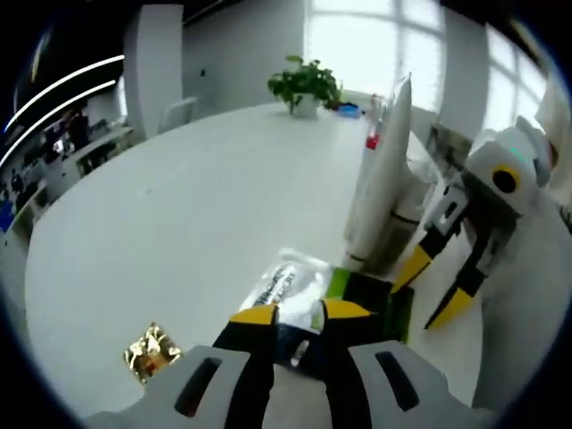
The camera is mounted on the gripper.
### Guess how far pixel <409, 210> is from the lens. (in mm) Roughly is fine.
134 mm

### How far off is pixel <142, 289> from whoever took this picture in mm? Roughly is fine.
158 mm

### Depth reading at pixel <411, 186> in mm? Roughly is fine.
126 mm

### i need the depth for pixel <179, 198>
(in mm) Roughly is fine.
297 mm

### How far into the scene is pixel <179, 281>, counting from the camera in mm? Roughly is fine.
175 mm

